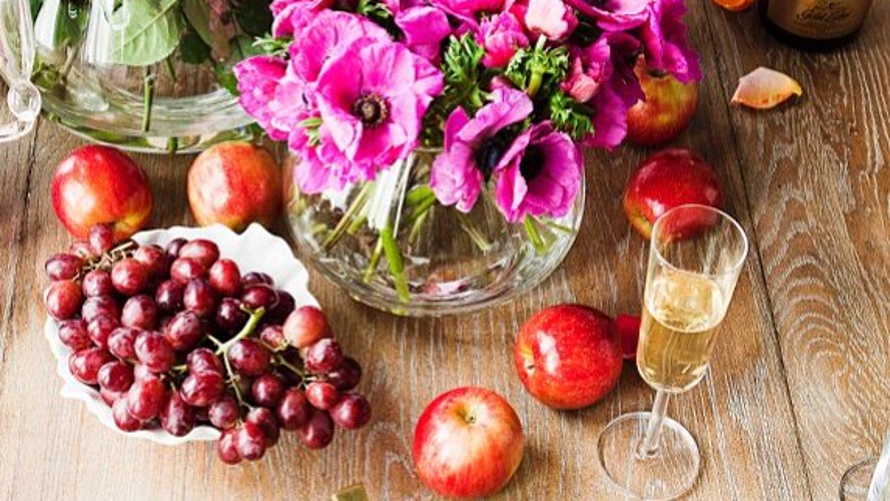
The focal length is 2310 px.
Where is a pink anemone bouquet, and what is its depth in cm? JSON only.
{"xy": [462, 67], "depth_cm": 126.0}
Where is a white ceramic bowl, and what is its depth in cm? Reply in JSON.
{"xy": [240, 254], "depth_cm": 143.1}
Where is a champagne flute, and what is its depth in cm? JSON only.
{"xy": [672, 347], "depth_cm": 130.3}
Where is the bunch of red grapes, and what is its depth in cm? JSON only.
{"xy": [201, 344], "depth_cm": 135.5}
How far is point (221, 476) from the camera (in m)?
1.363
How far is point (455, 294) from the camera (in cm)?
140.9
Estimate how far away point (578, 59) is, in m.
1.278
